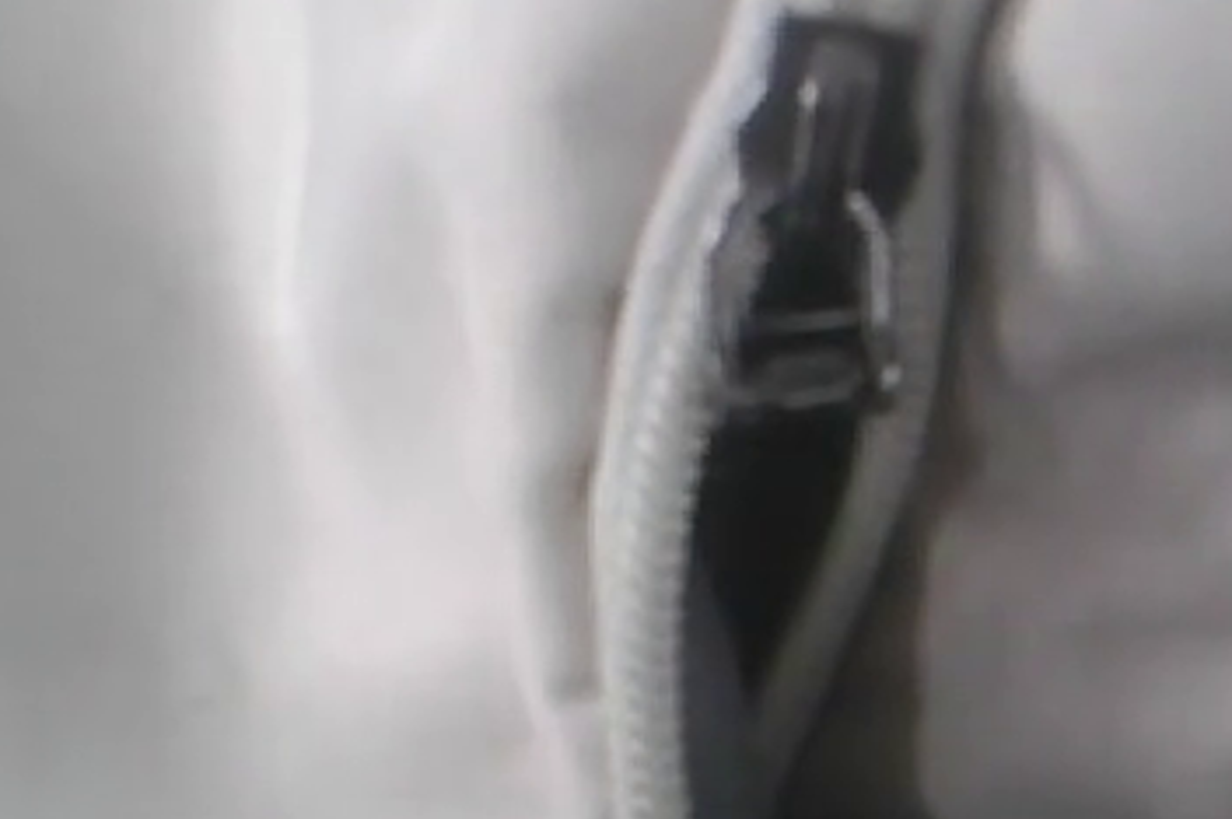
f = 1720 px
Q1. How long does the zipper slider measure from end to end, in centimeters?
A1. 2.3 cm

Q2. How far is the zipper slider from where the picture was taken?
(A) 10.2 cm
(B) 5.9 cm
(C) 3.4 cm
A2. (A)

